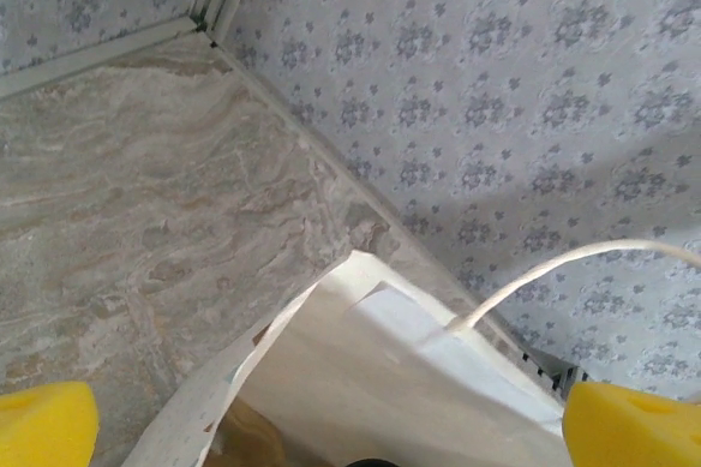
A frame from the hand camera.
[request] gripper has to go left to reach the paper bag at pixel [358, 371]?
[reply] Nope
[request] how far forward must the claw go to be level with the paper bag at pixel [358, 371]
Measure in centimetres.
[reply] Approx. 13.9 centimetres
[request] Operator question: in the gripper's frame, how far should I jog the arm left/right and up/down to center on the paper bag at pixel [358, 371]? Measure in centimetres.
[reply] 1.7 centimetres to the right; 11.6 centimetres down
